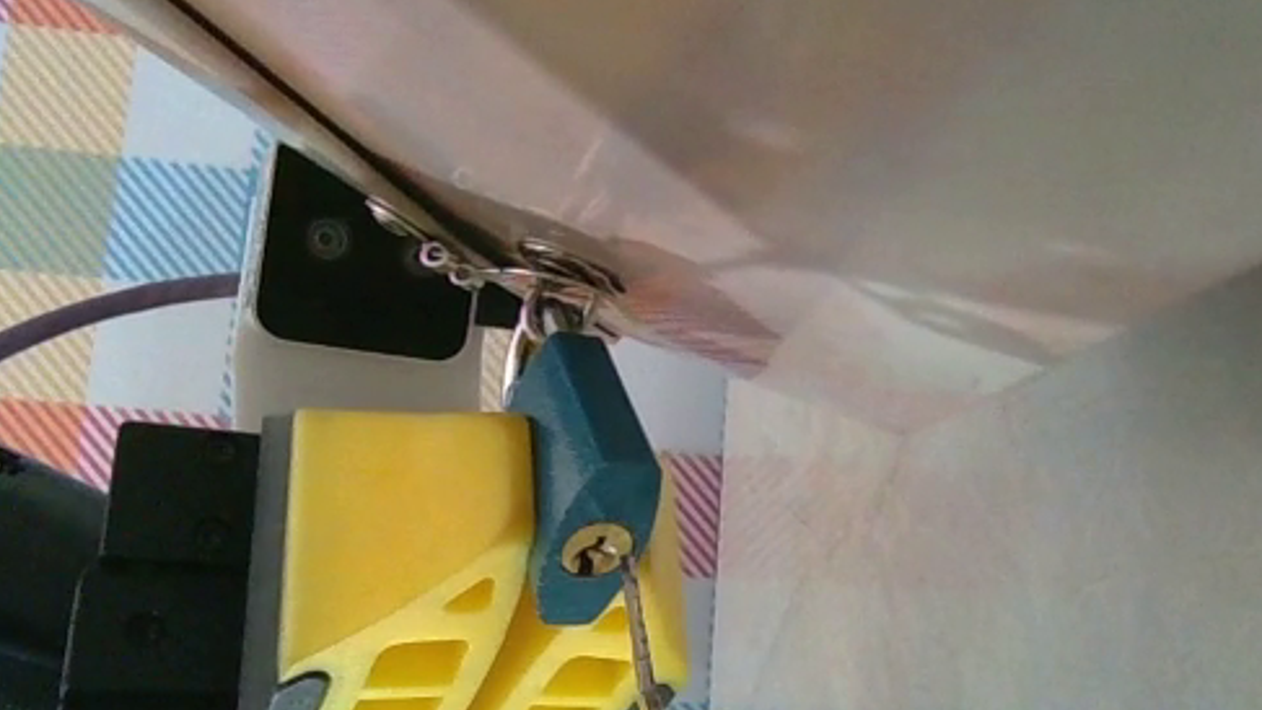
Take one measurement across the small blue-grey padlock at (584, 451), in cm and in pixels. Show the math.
Real span ≈ 3.2 cm
Opposite edges: (568, 331), (606, 603)
Apparent span = √((606 - 568)² + (603 - 331)²) = 275 px
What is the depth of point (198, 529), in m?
0.166
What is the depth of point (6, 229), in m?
0.687
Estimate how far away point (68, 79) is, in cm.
70.5
